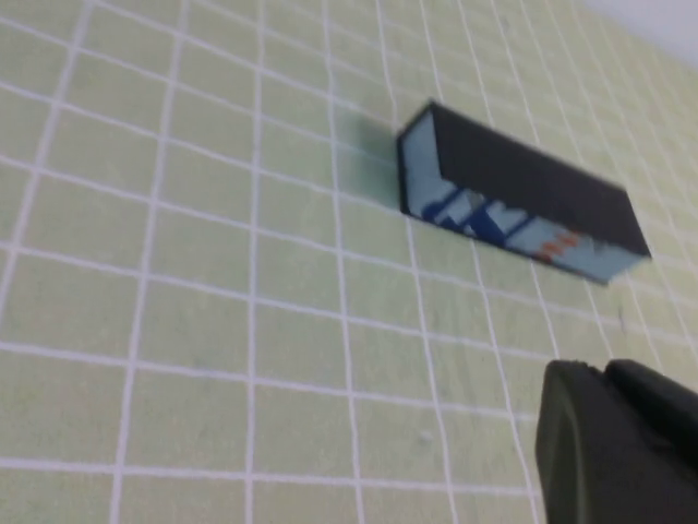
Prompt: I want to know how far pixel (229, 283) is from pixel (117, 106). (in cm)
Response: 11.4 cm or so.

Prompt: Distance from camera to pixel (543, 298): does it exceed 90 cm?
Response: no

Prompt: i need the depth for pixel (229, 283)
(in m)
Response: About 0.326 m from the camera.

